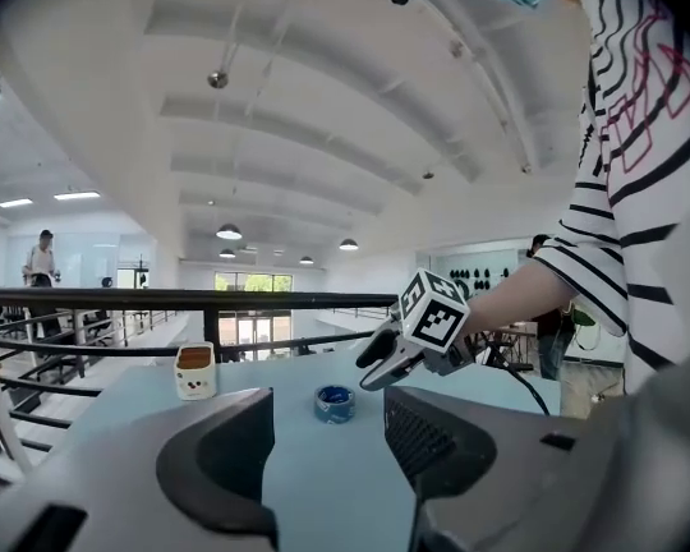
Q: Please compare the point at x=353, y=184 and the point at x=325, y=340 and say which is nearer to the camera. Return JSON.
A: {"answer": "point at x=325, y=340"}
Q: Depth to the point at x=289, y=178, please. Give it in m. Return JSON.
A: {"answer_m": 4.76}
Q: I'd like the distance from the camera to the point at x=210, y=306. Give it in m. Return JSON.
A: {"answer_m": 0.63}
